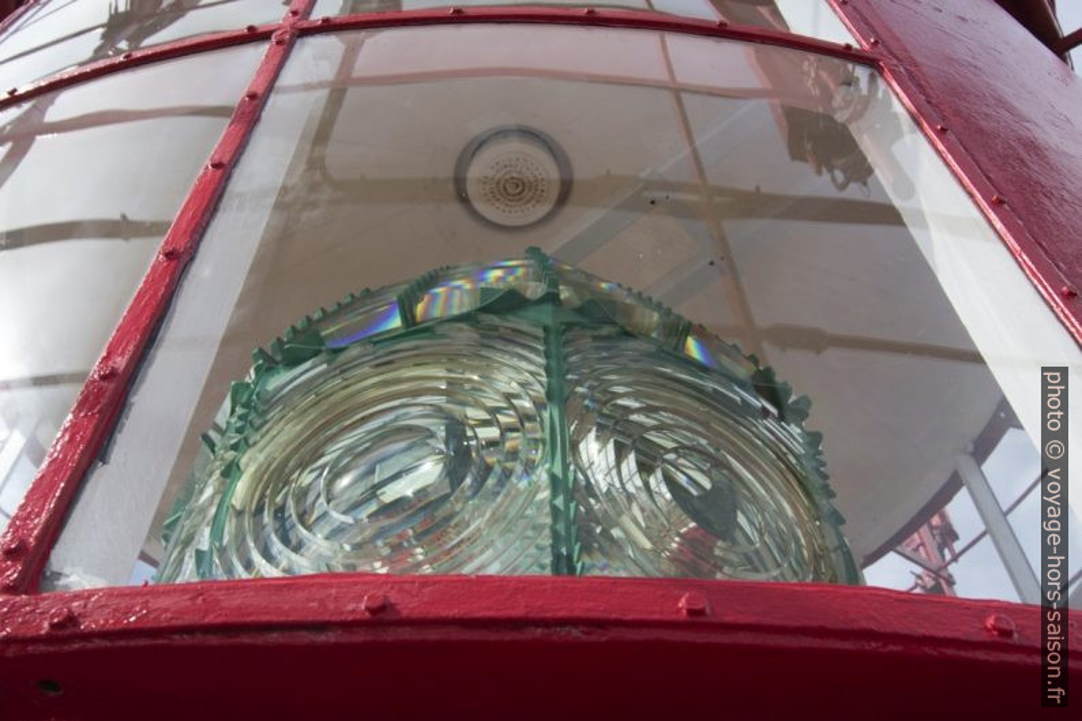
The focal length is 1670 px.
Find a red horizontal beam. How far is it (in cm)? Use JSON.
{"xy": [592, 22], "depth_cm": 300.8}
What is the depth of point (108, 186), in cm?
294.9
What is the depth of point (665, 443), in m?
2.173
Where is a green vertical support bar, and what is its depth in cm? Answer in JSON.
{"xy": [559, 457], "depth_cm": 206.5}
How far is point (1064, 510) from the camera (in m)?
2.096
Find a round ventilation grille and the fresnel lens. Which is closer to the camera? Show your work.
Round ventilation grille: at (513, 177), depth ≈ 373.2 cm
Fresnel lens: at (507, 446), depth ≈ 210.1 cm
Depths: 210.1 < 373.2
Closer: fresnel lens
